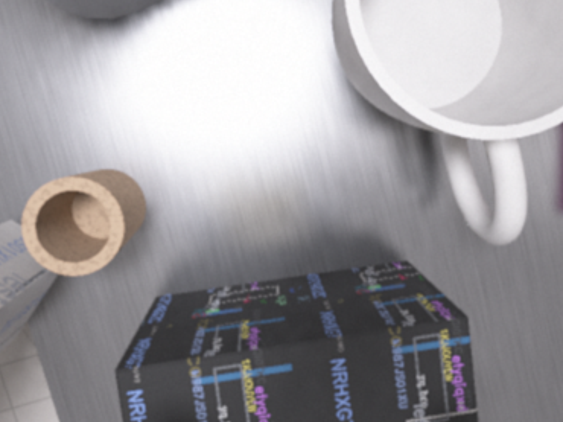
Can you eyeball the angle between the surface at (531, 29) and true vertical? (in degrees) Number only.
8
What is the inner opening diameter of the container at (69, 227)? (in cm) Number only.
2.4
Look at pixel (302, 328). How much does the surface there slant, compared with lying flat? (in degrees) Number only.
90
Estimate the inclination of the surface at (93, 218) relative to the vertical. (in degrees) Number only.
90
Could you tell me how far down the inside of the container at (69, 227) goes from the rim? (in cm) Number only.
3.6
